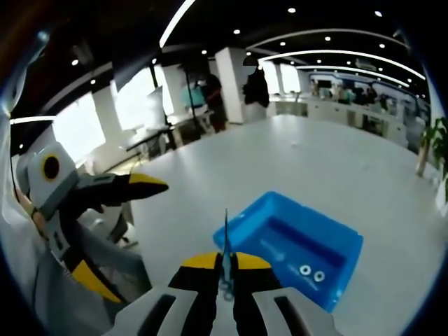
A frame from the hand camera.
<question>Ranking pixel (326, 83) and pixel (163, 173) by distance from the camera, which comes out farther?</question>
<answer>pixel (326, 83)</answer>
<question>Give me the depth of pixel (307, 109). Give it in m.</question>
<answer>2.07</answer>
<question>Give me the range from the camera to pixel (216, 96). Give it in m.</question>
<answer>2.16</answer>
<question>What's the distance from my viewpoint to pixel (263, 162) in m?</question>
<answer>0.44</answer>
<question>Distance from camera to pixel (131, 107) minus distance to pixel (350, 157): what is it in m?</question>
<answer>2.57</answer>
<question>For the log: distance between pixel (326, 83) and pixel (263, 162) in m?</question>
<answer>4.70</answer>
